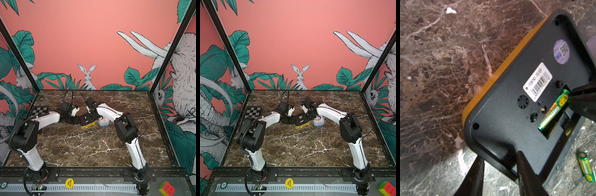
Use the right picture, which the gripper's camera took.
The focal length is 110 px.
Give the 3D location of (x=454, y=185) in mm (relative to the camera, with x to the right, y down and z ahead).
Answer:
(-44, 83, 114)

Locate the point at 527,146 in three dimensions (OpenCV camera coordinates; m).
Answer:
(0.026, 0.040, 0.099)

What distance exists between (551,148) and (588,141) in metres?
0.135

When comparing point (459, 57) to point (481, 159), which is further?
point (459, 57)

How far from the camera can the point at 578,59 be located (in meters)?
0.118

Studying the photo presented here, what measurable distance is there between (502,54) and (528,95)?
5.8 centimetres

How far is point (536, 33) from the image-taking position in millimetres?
95

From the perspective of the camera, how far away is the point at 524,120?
9.6 centimetres

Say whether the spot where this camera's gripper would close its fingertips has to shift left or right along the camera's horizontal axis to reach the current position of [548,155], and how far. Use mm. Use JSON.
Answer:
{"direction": "right", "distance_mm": 49}

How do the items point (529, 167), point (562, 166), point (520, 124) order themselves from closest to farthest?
point (529, 167) → point (520, 124) → point (562, 166)

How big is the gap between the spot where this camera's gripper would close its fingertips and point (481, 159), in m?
0.019

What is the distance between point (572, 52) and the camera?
4.48 inches

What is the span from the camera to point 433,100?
103 millimetres

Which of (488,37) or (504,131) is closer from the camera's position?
(504,131)

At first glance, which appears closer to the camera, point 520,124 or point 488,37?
point 520,124

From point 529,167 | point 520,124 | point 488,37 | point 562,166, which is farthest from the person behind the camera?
point 562,166

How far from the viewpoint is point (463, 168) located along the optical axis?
116 mm

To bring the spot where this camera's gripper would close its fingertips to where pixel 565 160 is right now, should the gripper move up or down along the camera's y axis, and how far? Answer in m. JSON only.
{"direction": "down", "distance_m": 0.042}

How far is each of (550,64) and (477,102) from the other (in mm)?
77

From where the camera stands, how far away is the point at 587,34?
178mm

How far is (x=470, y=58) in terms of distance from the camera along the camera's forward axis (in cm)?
11.3

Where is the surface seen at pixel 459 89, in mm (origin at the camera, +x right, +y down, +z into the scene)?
(-38, -8, 111)

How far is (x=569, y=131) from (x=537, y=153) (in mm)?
42

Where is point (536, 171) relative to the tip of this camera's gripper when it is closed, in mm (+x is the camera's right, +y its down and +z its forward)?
(34, 16, 7)

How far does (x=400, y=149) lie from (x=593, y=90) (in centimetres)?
17.0

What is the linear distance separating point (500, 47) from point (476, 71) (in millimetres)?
38

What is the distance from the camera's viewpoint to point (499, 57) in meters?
0.124
